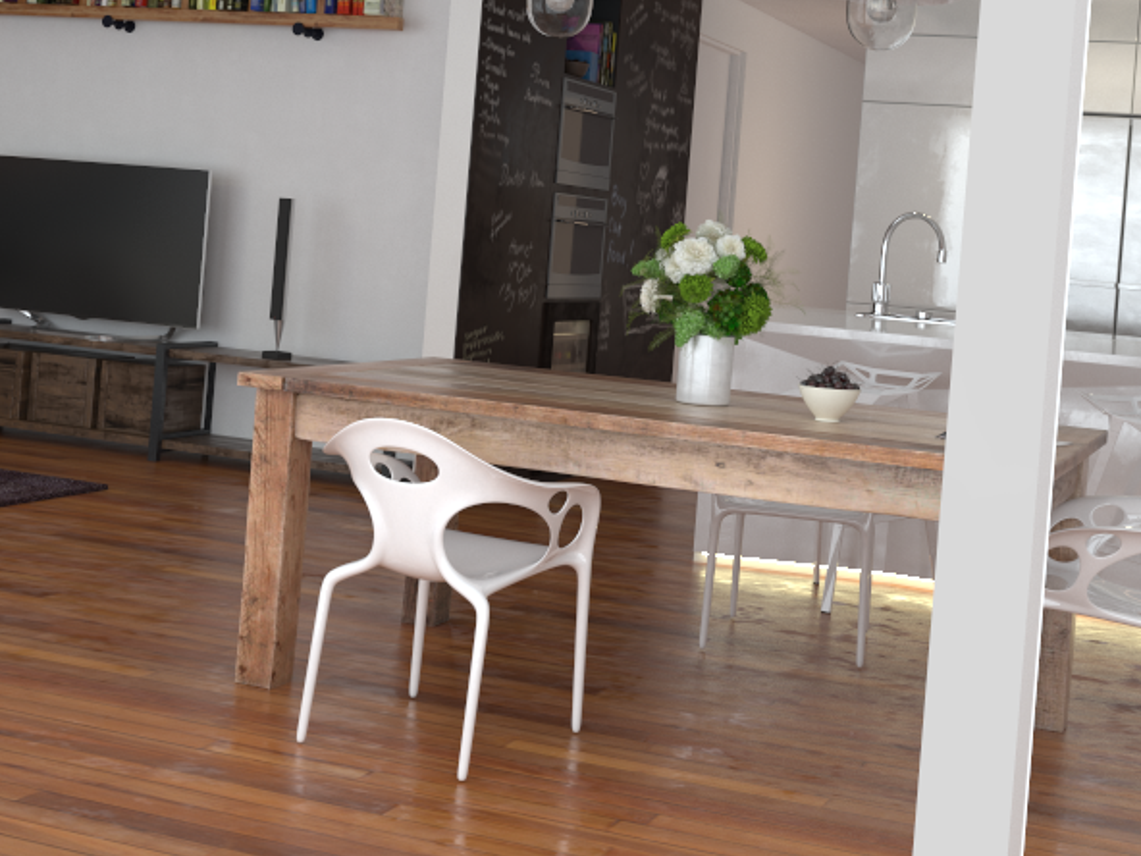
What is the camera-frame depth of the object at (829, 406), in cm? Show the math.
Edges: (799, 391), (860, 394)
True span across the line of sight ≈ 14.0 cm
Apparent span = sqrt((860 - 799)^2 + (394 - 391)^2) = 61 px
Focal length ≈ 1710 px
Depth = focal length * true span / apparent span = 1710 * 14.0 / 61 = 392.5 cm
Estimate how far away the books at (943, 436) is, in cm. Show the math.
Edges: (937, 435), (1067, 435)
True span across the line of sight ≈ 29.0 cm
Apparent span = 1067 - 937 = 130 px
Depth = focal length * true span / apparent span = 1710 * 29.0 / 130 = 381.5 cm
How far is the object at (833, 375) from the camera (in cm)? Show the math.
Edges: (799, 382), (858, 386)
True span across the line of sight ≈ 13.7 cm
Apparent span = sqrt((858 - 799)^2 + (386 - 382)^2) = 59 px
Depth = focal length * true span / apparent span = 1710 * 13.7 / 59 = 397.1 cm
